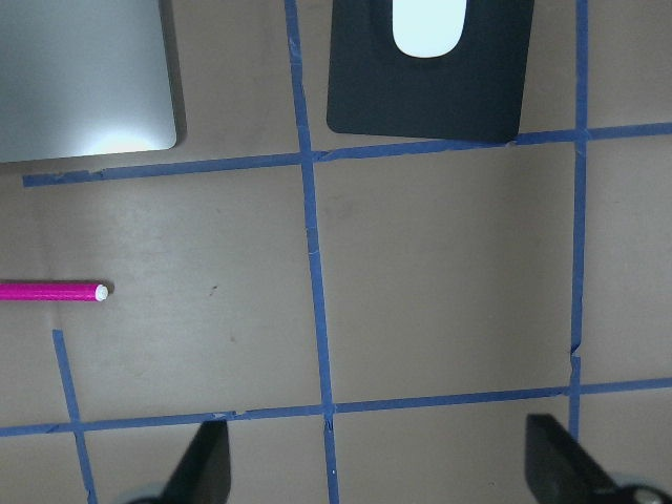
What's the move from fingertips to the mouse, per gripper axis? Tell me briefly. Answer: 5.7 cm right, 21.4 cm up and 25.3 cm forward, gripper frame.
